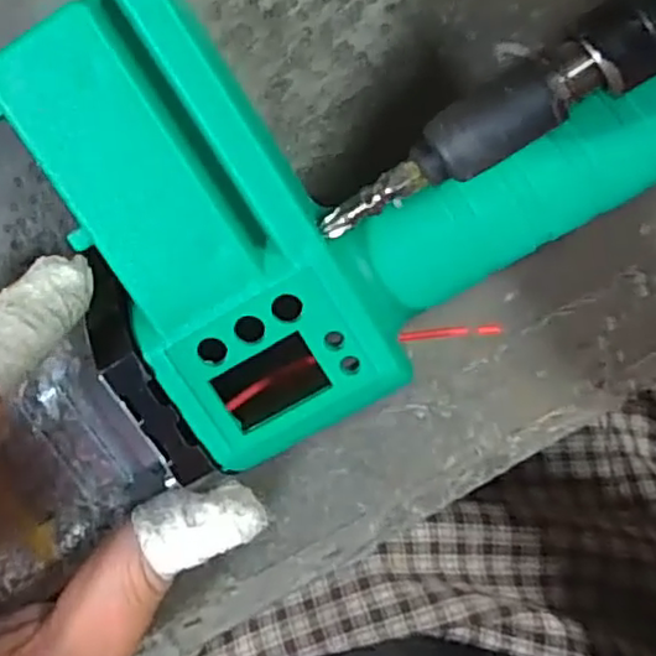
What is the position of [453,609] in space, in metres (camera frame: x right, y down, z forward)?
(0.045, 0.105, 0.324)

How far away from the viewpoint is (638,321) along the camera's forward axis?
241 mm

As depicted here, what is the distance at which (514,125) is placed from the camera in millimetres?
146

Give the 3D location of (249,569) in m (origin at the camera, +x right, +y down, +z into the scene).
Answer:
(-0.025, 0.070, 0.239)

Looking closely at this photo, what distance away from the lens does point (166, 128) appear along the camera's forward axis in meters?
0.152

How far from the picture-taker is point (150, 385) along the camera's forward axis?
17.0 centimetres

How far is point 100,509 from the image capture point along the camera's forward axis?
19.3 centimetres

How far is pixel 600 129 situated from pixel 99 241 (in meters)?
0.110

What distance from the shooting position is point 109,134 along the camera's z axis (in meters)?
0.151

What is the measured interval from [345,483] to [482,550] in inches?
5.43

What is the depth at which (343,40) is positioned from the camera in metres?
0.203

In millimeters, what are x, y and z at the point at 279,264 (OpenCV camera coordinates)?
(-11, -14, 164)

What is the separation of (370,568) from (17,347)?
0.719 feet

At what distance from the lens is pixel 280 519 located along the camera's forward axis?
0.778 ft

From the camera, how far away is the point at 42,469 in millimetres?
189

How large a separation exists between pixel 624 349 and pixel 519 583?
0.149 metres
